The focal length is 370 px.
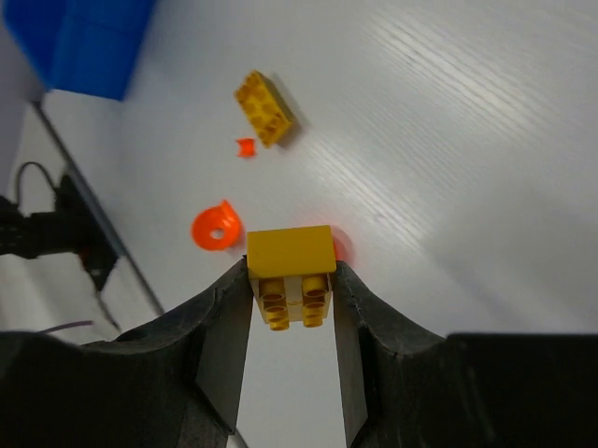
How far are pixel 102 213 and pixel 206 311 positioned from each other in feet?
1.71

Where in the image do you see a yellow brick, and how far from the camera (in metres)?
[290, 250], 0.132 metres

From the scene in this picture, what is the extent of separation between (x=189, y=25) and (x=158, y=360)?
42.0 cm

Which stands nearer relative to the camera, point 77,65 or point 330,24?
point 330,24

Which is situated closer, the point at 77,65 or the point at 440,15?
the point at 440,15

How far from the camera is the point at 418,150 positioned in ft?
0.83

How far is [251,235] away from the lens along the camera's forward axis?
135 millimetres

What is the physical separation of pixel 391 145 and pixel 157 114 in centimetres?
30.2

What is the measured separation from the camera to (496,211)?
22.6 centimetres

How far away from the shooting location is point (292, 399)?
337mm

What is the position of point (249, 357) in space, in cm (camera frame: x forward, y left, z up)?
(36.7, 5.7, -13.6)

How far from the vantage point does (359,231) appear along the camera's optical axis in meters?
0.28

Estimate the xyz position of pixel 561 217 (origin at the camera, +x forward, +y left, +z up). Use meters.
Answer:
(0.206, -0.145, 0.002)

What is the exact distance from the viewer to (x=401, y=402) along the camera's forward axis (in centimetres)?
5.2

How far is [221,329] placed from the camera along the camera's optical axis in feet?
0.30

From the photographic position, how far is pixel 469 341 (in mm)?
34

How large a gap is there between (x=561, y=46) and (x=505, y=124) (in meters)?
0.05
